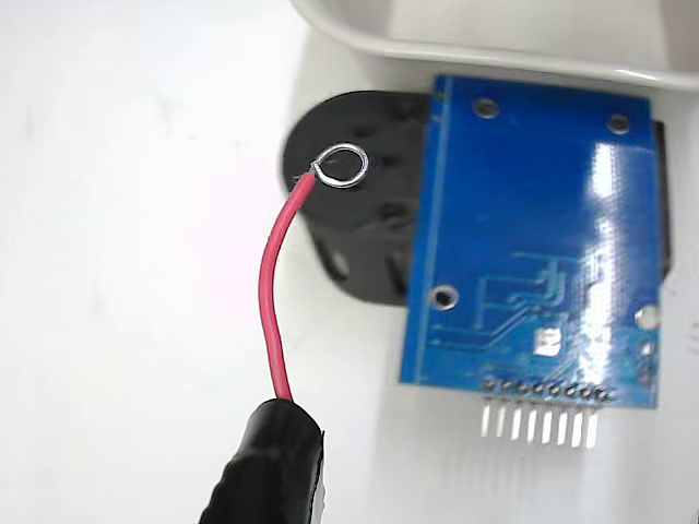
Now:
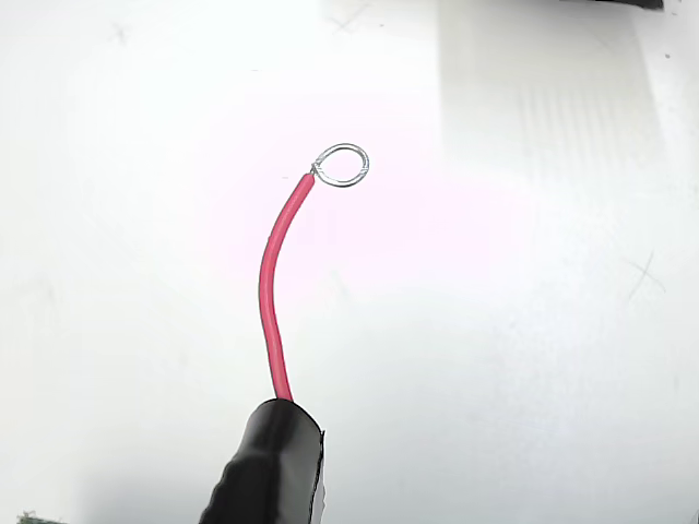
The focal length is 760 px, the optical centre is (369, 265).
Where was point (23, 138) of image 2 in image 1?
[13, 405]
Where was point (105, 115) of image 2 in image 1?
[78, 404]
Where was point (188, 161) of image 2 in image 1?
[146, 474]
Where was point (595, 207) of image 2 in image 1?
out of view
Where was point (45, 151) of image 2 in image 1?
[31, 427]
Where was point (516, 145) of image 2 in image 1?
[425, 507]
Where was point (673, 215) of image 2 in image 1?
out of view
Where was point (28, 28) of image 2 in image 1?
[11, 269]
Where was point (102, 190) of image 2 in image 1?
[78, 483]
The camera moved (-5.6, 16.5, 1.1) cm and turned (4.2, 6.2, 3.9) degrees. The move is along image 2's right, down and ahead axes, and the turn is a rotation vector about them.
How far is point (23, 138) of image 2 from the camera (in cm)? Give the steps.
Same point in image 1: (13, 405)
Lens distortion: too large to triangulate
Estimated depth ≈ 29.7 cm
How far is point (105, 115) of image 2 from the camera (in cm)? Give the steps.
Same point in image 1: (78, 404)
Lens distortion: too large to triangulate
Estimated depth ≈ 29.8 cm
